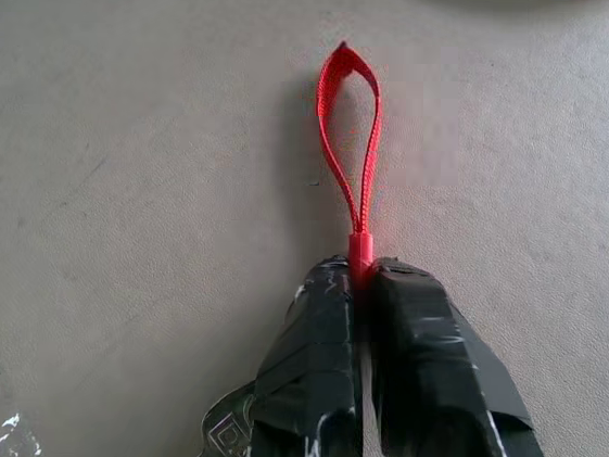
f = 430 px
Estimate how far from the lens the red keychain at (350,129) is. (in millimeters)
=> Roughly 119 mm
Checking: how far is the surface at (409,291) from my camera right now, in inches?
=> Roughly 2.9 in
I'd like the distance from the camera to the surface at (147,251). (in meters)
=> Roughly 0.112 m
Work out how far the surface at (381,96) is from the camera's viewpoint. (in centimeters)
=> Roughly 12.8 cm
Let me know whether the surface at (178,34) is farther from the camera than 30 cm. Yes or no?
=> No
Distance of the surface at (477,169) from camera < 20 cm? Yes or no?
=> Yes
